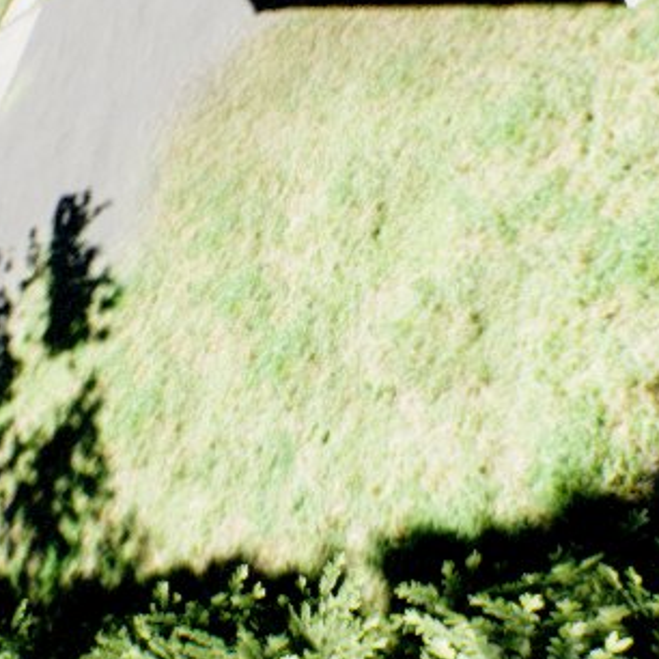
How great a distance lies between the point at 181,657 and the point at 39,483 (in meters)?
3.11

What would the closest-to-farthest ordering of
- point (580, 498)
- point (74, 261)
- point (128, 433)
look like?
point (580, 498)
point (128, 433)
point (74, 261)

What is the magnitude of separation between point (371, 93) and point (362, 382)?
111 inches

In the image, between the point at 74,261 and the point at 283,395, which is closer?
the point at 283,395

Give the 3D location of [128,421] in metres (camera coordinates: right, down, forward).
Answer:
(-1.71, 0.75, 5.82)

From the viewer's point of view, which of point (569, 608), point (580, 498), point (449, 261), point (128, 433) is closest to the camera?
point (569, 608)

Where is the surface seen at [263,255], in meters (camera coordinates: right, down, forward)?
(-0.57, -0.65, 5.82)

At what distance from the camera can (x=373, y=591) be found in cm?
393

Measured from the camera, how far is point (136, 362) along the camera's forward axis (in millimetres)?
6125

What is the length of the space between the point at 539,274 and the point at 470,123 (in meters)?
1.54

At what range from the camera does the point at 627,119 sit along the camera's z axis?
14.4 feet

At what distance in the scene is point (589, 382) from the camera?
12.4ft

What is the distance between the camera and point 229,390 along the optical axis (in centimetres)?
530

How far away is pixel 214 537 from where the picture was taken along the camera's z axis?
4.73 m

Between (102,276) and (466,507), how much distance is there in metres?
4.82

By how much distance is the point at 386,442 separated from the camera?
4.31m

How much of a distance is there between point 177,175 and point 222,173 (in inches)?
29.6

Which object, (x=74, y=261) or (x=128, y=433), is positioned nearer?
(x=128, y=433)

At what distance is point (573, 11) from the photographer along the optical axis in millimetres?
5077

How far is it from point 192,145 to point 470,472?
16.5ft

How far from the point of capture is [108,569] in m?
5.15

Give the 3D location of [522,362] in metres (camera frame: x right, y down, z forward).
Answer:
(1.11, 0.18, 4.04)

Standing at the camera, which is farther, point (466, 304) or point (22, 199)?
point (22, 199)
